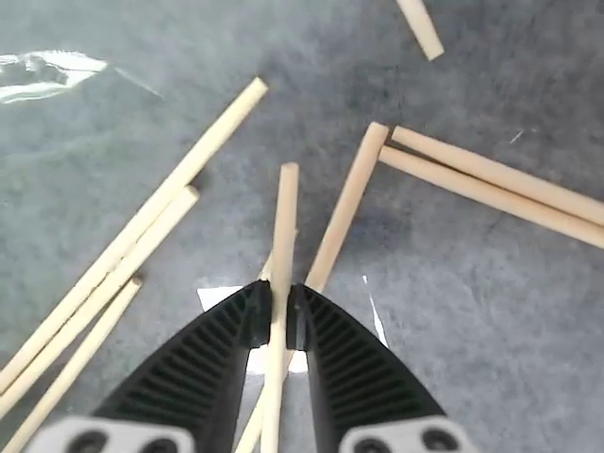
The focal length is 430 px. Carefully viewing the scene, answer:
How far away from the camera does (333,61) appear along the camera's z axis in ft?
0.41

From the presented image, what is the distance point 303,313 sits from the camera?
4.51 inches

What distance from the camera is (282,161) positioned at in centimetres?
13.4

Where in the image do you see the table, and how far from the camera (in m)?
(491, 311), 0.137 m

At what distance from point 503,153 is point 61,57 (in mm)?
138

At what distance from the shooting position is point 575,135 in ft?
0.39

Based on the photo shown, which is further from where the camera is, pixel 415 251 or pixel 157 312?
pixel 157 312

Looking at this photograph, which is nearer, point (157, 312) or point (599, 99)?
point (599, 99)

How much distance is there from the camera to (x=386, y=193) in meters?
0.13

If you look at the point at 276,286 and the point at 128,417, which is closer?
the point at 128,417

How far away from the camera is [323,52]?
0.12 m

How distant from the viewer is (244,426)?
0.16 metres

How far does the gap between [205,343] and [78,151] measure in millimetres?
85

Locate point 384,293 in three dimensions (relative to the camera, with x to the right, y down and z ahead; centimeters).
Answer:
(2.9, 2.3, 14.1)

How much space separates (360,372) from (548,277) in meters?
0.07

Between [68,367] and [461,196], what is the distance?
6.24 inches

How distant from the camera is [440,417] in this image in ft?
0.26

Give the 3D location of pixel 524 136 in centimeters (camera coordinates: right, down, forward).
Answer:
(6.4, -2.4, 12.2)
